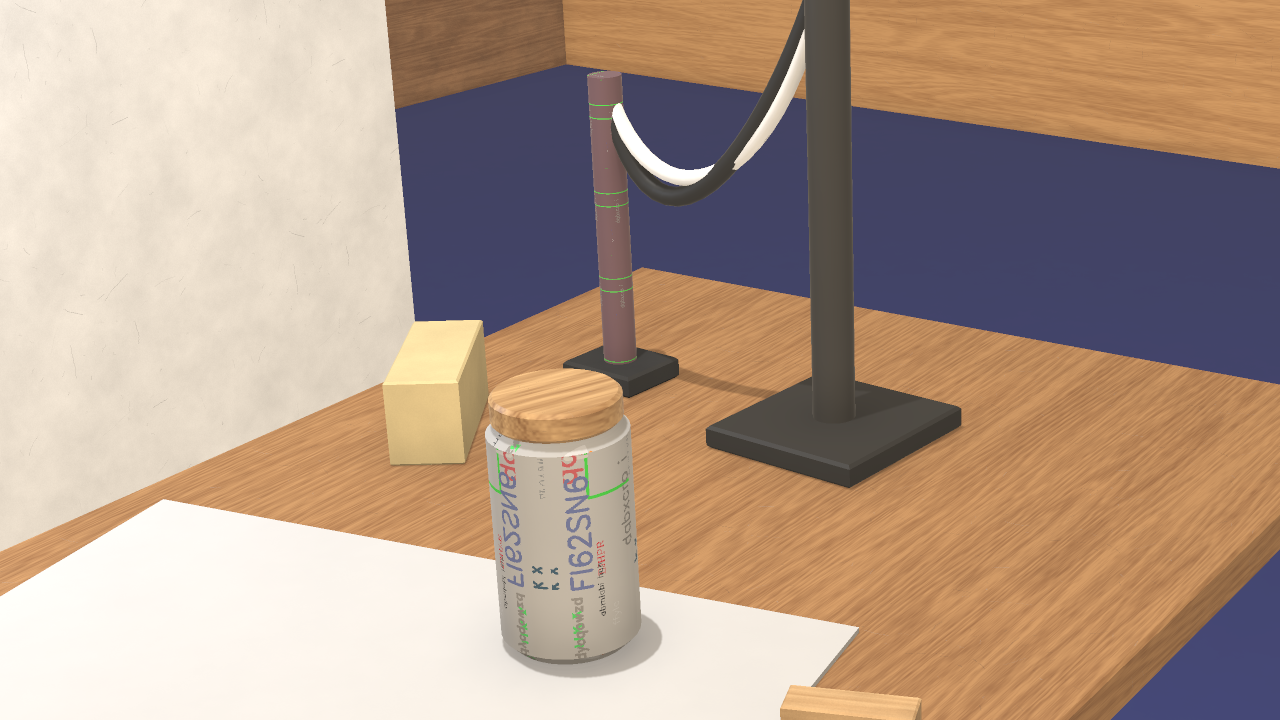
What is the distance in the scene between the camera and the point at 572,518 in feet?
3.124

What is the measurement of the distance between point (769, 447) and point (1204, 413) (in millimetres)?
283

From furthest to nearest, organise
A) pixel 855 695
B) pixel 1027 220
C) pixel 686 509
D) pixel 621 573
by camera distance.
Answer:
1. pixel 1027 220
2. pixel 686 509
3. pixel 621 573
4. pixel 855 695

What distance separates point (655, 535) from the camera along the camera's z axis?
1.127 meters

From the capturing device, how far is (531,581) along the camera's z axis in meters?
0.967

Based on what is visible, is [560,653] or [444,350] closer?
[560,653]

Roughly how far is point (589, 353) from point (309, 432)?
202 mm

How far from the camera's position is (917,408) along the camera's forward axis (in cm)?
124.8

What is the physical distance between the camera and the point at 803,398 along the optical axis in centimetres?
127.3

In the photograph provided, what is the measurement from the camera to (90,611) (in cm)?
106.7

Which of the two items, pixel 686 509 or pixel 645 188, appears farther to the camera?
pixel 645 188

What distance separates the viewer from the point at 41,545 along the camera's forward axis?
1156mm

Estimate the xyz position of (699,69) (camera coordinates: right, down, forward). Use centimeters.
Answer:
(15.8, -77.0, 527.1)

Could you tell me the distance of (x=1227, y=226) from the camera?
385.1 centimetres

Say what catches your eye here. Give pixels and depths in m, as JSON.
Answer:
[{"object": "block", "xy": [436, 393], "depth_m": 1.222}]

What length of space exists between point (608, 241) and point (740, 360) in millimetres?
139

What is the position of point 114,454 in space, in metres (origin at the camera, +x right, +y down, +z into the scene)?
(-0.411, 0.074, 1.556)

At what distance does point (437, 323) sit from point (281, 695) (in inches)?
15.76
